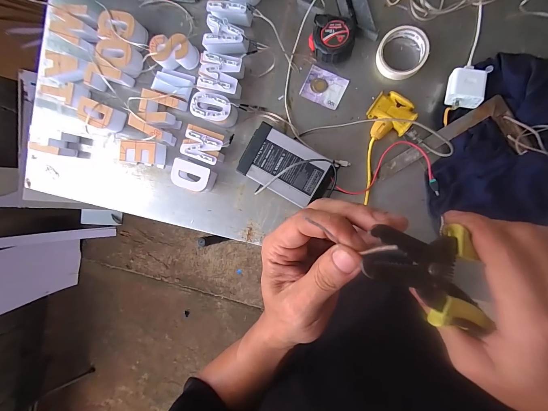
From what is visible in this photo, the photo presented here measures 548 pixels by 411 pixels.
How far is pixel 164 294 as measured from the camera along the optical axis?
4.898ft

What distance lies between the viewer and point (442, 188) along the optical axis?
1.701ft

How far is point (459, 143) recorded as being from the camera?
1.618 feet

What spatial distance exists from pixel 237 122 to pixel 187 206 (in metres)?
0.22

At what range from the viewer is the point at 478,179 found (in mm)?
496

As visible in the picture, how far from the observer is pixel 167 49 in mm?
564

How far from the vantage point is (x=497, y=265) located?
16.2 centimetres

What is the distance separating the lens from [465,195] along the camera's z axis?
506 mm

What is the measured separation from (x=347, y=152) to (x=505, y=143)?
0.880 ft

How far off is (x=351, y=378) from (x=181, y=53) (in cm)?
62.3

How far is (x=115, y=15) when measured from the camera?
22.63 inches

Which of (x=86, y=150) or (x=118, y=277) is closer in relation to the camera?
(x=86, y=150)

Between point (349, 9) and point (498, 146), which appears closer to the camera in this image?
point (498, 146)

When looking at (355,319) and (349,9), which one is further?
(349,9)

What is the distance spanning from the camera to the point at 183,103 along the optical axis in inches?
23.03

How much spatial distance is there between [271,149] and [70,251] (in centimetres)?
153.3

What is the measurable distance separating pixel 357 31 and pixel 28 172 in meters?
0.84

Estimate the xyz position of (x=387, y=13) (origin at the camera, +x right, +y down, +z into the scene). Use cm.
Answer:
(22.8, -38.4, 54.0)

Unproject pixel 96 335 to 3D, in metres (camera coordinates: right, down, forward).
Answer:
(-1.062, 0.783, 1.619)

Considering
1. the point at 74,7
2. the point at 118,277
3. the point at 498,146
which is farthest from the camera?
the point at 118,277

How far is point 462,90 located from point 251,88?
0.40m

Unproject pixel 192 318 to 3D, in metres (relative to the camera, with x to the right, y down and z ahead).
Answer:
(-0.441, 0.612, 1.466)

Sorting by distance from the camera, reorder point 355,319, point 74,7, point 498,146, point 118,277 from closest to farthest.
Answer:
point 355,319 → point 498,146 → point 74,7 → point 118,277
